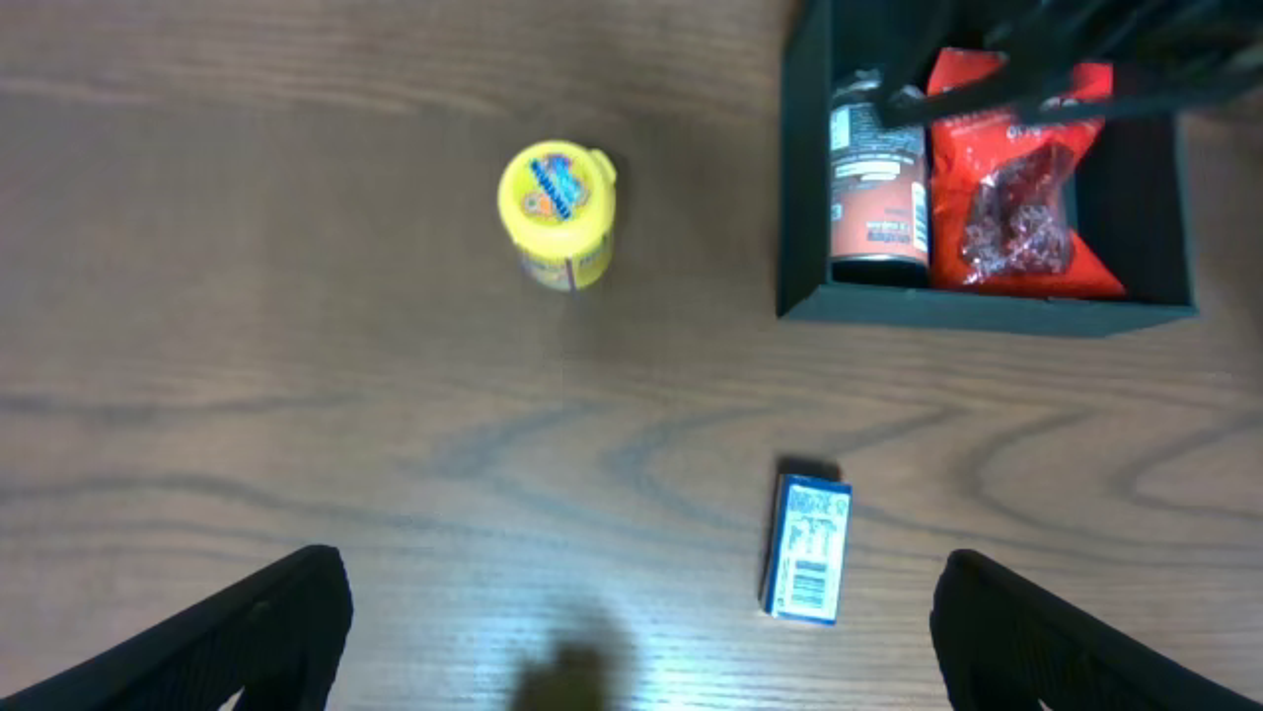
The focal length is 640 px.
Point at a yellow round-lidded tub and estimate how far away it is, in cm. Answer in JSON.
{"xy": [559, 176], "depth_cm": 30.3}
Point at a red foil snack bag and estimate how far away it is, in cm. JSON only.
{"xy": [1011, 253], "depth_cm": 36.0}
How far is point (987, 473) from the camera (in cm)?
38.4
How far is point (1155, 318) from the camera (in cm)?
32.7
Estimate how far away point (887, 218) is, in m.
0.33
